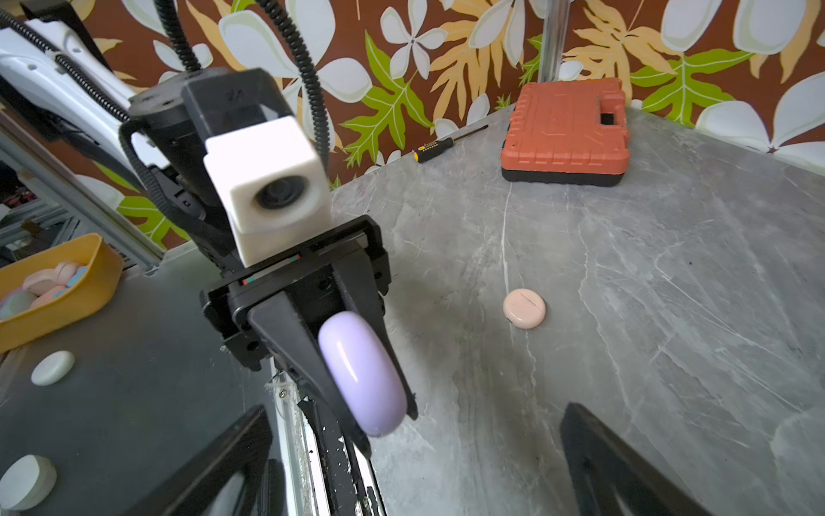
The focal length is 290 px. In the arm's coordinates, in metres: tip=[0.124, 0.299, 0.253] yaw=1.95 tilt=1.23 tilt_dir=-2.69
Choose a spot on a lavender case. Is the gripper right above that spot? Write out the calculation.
Lavender case: pixel (361, 371)
Going straight down, the gripper lands at: (465, 506)
Error right in the image: about -0.020 m
Error up in the image: about 0.019 m
Image right, in the arm's axes = (cos(yaw), sin(yaw)) = (cos(1.95), sin(1.95)) = (-0.370, 0.929)
Image up, in the arm's axes = (-sin(yaw), cos(yaw)) = (-0.929, -0.370)
Move = error right * image right + error up * image up = -0.020 * (-0.370, 0.929) + 0.019 * (-0.929, -0.370) = (-0.010, -0.026) m
Target = tip + move = (0.124, 0.299) + (-0.010, -0.026) = (0.114, 0.273) m
Length of the move = sqrt((-0.010)^2 + (-0.026)^2) = 0.028 m
Lined up (within 0.02 m)? 0.028 >= 0.02, so no
